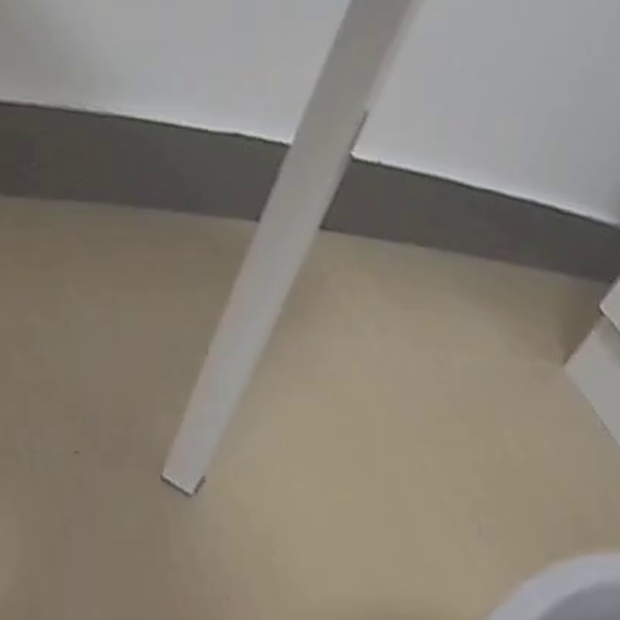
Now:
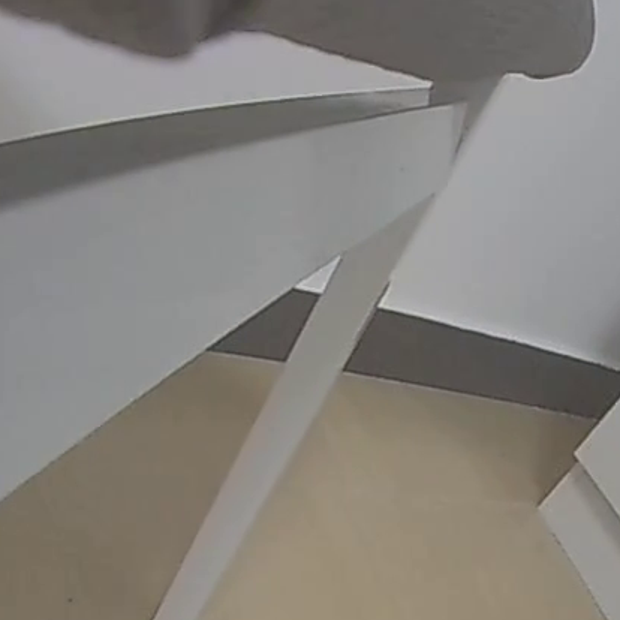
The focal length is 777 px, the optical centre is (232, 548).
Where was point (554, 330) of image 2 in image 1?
[572, 189]
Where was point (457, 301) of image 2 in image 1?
[471, 159]
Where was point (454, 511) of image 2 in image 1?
[476, 369]
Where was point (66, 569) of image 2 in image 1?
[71, 424]
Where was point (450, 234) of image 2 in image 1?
[456, 86]
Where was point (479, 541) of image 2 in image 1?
[504, 398]
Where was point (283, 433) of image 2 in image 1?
[285, 241]
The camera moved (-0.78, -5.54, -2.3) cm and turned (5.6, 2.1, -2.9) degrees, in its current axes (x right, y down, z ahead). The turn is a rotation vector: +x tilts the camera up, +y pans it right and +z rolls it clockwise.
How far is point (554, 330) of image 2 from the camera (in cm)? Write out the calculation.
In image 1: (572, 189)
Lens distortion: too large to triangulate
Depth ≈ 94.7 cm
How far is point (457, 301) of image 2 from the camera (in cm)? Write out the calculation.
In image 1: (471, 159)
Lens distortion: too large to triangulate
Depth ≈ 86.6 cm
